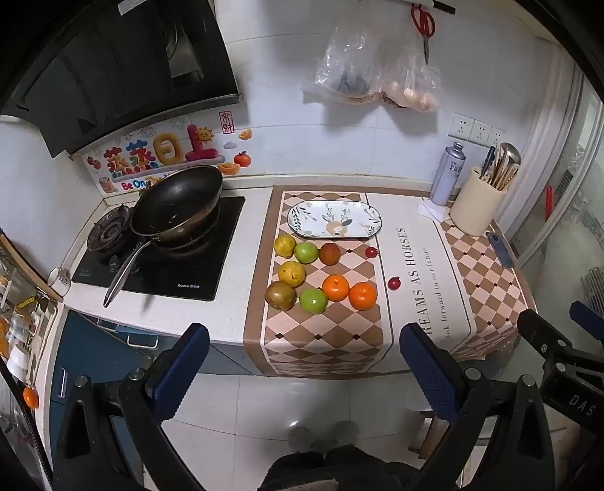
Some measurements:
> The surface at 130,293 or the surface at 177,176, farther from camera?
The surface at 177,176
> What's the range from the camera to the surface at 266,223? In cm, please. Round it. Don't use digits.
Seventy-one centimetres
> Which is further into the scene, the surface at 308,101 or the surface at 234,99?
The surface at 308,101
> Say how much deeper the surface at 406,168 sits than the surface at 253,287. In cm, please. Round it. Don't use digits.
Eighteen centimetres
> How far off is the surface at 266,223 from the surface at 308,101? In cm, please. Round it. Don't use digits.
Forty-one centimetres
> What's the straight distance from the surface at 130,293 over to the surface at 253,287? In cm, please. Round it. Don't use digits.
Forty-one centimetres
